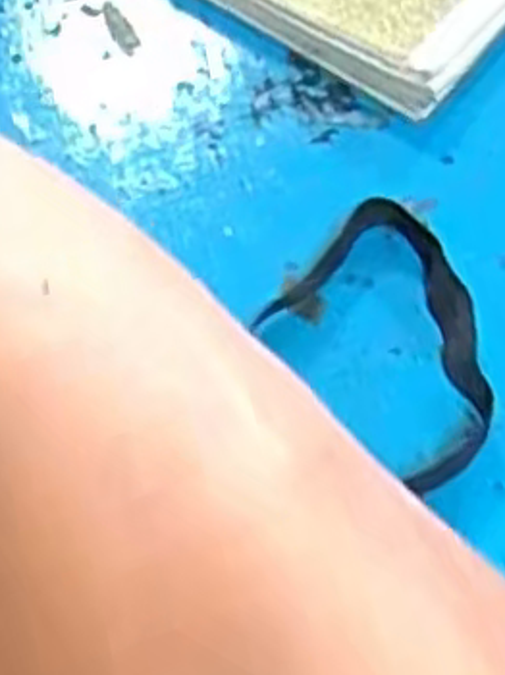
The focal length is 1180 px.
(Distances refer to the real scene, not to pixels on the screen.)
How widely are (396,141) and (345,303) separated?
0.151 feet

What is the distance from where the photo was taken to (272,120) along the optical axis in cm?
30.1

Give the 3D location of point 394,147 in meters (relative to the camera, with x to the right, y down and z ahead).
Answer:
(0.036, -0.047, 0.293)

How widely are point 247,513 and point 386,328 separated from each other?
0.17 meters

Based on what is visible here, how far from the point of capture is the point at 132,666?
0.339 feet

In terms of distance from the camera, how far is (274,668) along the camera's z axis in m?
0.10

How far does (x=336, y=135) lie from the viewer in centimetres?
29.8

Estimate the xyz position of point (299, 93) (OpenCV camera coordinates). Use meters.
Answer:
(0.012, -0.063, 0.304)

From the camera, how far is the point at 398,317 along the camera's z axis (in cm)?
27.4

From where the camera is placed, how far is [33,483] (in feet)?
0.35

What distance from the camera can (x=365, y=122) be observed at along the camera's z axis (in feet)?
0.98

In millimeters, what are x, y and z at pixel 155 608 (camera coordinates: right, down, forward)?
(-8, 22, 104)

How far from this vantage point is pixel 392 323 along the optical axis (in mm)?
274

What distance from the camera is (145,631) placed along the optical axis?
104 mm
